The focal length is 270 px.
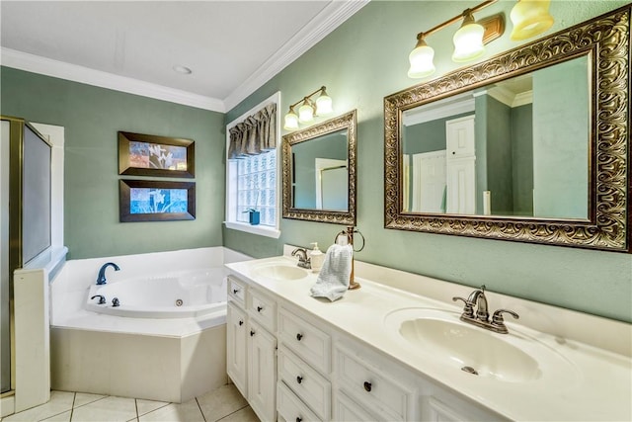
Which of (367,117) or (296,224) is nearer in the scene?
(367,117)

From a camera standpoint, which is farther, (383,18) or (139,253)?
(139,253)

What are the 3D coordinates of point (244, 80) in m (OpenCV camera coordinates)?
(-0.73, -1.33, 2.73)

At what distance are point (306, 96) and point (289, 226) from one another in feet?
3.36

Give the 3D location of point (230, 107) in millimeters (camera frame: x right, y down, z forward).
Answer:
(-1024, -1242, 3213)

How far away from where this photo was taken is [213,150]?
129 inches

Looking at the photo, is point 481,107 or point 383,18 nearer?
point 481,107

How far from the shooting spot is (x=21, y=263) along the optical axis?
1.66 metres

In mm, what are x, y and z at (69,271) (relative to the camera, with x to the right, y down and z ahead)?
(-2294, 561, 2496)

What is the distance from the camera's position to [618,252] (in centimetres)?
79

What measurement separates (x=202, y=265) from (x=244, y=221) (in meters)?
0.74

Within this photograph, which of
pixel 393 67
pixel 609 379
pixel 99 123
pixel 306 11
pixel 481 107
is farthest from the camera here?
pixel 99 123

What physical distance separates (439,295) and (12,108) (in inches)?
139

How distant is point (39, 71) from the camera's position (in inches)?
92.6

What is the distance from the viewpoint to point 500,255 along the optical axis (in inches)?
41.0

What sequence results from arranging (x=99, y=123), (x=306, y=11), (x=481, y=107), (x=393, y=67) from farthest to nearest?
(x=99, y=123) > (x=306, y=11) > (x=393, y=67) > (x=481, y=107)

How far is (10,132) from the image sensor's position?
1589mm

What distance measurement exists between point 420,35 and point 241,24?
52.5 inches

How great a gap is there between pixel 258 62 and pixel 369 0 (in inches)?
47.3

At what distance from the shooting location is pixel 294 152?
213cm

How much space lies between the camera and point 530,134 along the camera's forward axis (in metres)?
0.95

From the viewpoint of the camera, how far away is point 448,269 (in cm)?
120

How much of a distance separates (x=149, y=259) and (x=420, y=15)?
3165mm
